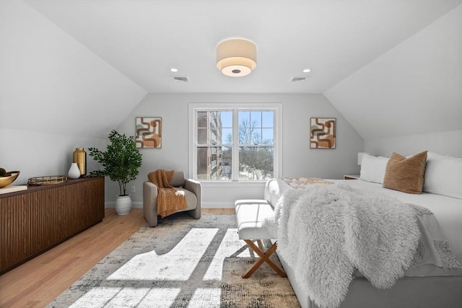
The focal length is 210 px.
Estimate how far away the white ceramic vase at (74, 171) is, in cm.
322.3
